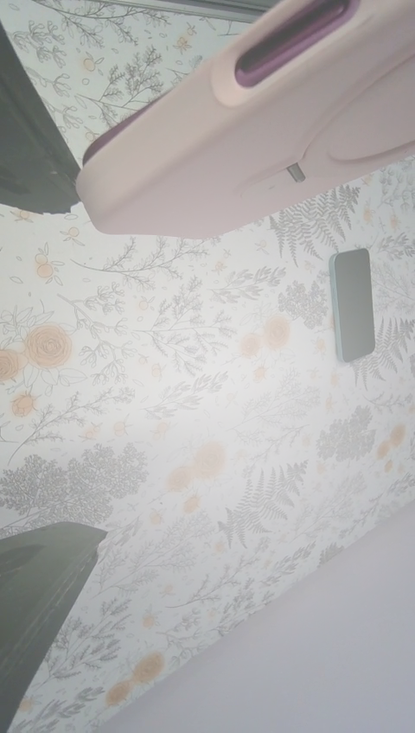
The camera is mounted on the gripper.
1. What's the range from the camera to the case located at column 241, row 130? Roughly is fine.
7 cm
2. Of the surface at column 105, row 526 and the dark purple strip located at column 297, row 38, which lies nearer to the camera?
the dark purple strip located at column 297, row 38
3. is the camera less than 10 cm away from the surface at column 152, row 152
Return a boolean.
true
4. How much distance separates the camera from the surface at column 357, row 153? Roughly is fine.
10 cm
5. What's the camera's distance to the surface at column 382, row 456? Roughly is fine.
61 cm
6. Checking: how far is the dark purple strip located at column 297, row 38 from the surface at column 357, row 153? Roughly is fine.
5 cm
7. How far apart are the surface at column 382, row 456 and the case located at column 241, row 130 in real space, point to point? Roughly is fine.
64 cm
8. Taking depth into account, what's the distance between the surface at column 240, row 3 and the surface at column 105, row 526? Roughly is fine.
54 cm
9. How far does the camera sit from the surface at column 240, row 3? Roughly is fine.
36 cm
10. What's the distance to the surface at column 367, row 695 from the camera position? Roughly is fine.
41 cm
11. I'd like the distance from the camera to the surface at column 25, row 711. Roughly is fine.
38 cm
